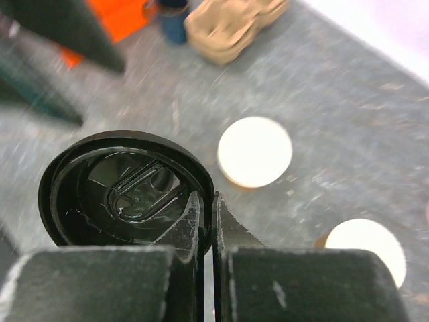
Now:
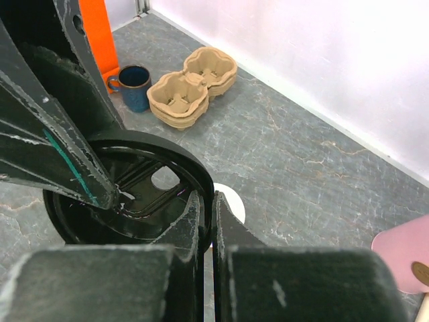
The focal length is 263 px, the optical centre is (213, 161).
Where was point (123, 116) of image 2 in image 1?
[158, 52]
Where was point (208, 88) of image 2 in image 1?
[253, 17]
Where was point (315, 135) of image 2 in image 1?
[374, 77]
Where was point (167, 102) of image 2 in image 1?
[207, 33]
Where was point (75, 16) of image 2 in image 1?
moved
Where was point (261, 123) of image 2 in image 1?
[312, 61]
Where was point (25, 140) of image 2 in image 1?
moved
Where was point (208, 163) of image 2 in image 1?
[249, 103]
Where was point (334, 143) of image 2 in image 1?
[396, 88]
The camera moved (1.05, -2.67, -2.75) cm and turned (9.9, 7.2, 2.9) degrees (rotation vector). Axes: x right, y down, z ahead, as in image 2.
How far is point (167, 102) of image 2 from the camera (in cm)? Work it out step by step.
In image 1: (207, 33)
Lens distortion: small
Without the rotation = (207, 33) rotated by (-9.9, -7.2, -2.9) degrees = (170, 85)
Shift in y = 85 - 102 = -17 px
Pixels from centre = 85 - 161 = -76 px
Depth = (focal length * move down - pixels from centre * move ahead) / shift = (263 * (-2.67) - (-76) * (-2.75)) / (-17) = (-702.21 - 209) / (-17) = -911.21 / (-17) = 53.6 cm
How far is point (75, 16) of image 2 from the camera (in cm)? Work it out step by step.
In image 1: it moved, so can't triangulate
Depth by eye ~ 12.8 cm
